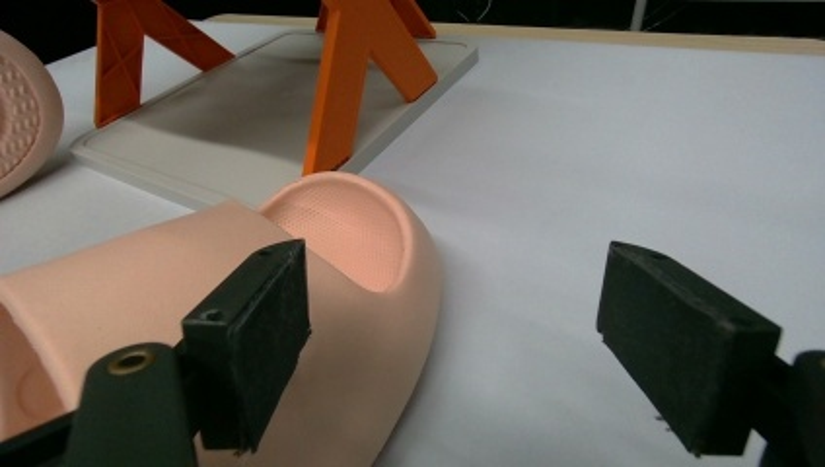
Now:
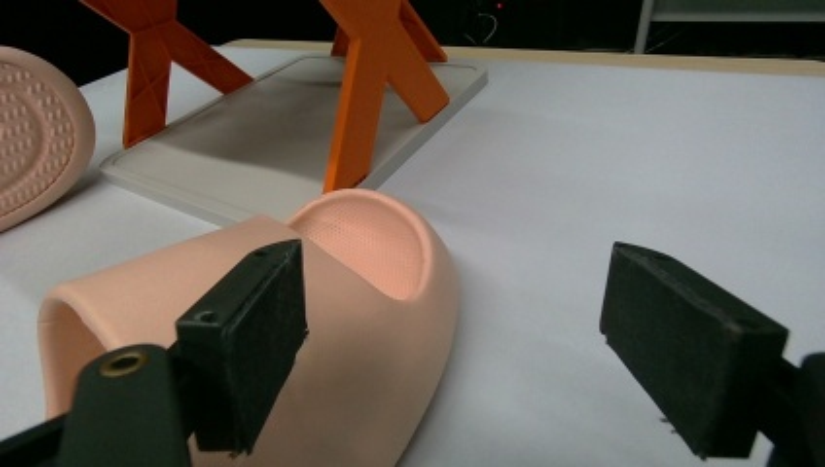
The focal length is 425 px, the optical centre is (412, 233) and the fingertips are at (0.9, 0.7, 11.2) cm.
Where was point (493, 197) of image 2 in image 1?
[480, 180]
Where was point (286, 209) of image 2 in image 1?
[261, 193]
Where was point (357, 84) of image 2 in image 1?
[337, 60]
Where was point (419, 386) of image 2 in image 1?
[402, 376]
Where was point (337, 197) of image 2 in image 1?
[315, 181]
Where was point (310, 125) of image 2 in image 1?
[292, 105]
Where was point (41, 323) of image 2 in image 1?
out of view
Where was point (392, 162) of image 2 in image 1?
[376, 144]
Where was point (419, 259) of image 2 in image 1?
[399, 248]
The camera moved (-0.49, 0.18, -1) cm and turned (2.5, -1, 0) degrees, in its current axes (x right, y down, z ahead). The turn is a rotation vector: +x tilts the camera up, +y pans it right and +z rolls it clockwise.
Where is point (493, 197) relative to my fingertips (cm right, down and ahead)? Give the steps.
Same point in image 1: (480, 180)
Lens distortion: small
Without the rotation = (480, 180) rotated by (-2.5, 1, 0) degrees = (487, 199)
Disparity in x = 487 − 493 = -6 px, too small to triangulate
Estimated depth ≈ 25.2 cm
Right of the camera = (x − centre x) × depth / focal length = (493 − 412) × 25.2 / 425 = 4.8 cm
Down from the camera = (y − centre y) × depth / focal length = (197 − 233) × 25.2 / 425 = -2.1 cm
From the fingertips = (right, down, depth) − fingertips = (4.8, -2.1, 25.2) − (0.9, 0.7, 11.2) = (3.9, -2.8, 14.0) cm
Is that point where the fingertips would close? no
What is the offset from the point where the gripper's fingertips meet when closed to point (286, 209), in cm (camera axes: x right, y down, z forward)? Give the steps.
Same point in image 1: (261, 193)
Lens distortion: small, but there's too little parallax to triangulate reliably
Estimated depth ≈ 25.5 cm
Right of the camera = (x − centre x) × depth / focal length = (286 − 412) × 25.5 / 425 = -7.6 cm
Down from the camera = (y − centre y) × depth / focal length = (209 − 233) × 25.5 / 425 = -1.4 cm
From the fingertips = (right, down, depth) − fingertips = (-7.6, -1.4, 25.5) − (0.9, 0.7, 11.2) = (-8.5, -2.1, 14.3) cm
Is that point where the fingertips would close? no
